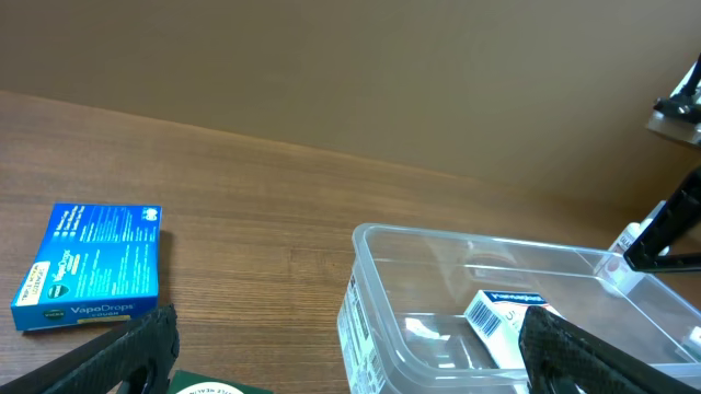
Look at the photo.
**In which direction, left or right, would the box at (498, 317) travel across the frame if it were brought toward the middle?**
Left.

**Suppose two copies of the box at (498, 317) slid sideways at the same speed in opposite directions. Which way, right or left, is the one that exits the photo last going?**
Left.

